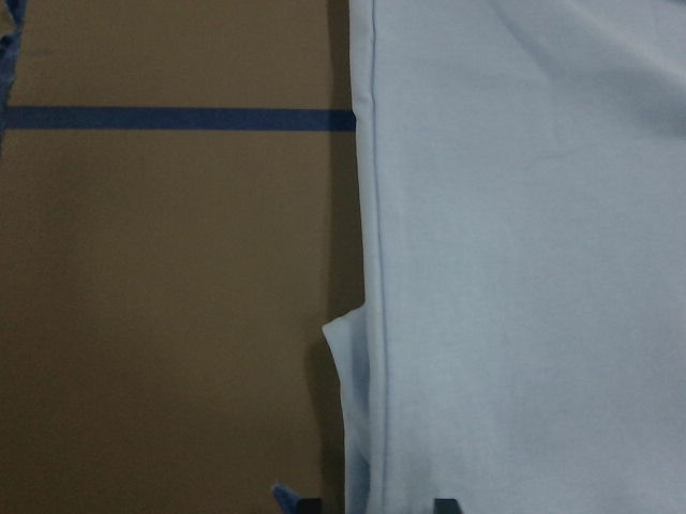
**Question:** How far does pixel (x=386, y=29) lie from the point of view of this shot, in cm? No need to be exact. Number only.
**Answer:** 22

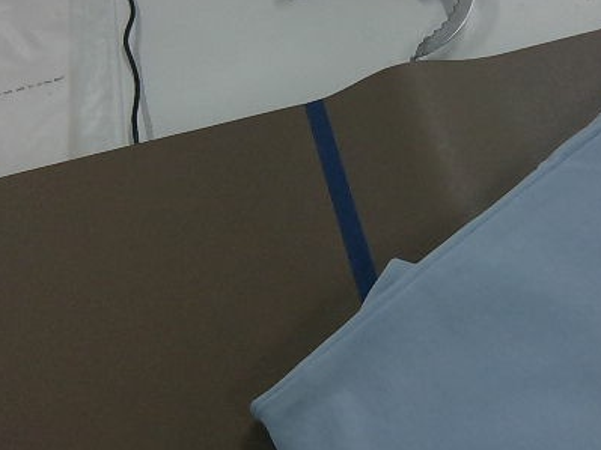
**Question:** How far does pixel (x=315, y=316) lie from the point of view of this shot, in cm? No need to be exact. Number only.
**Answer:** 31

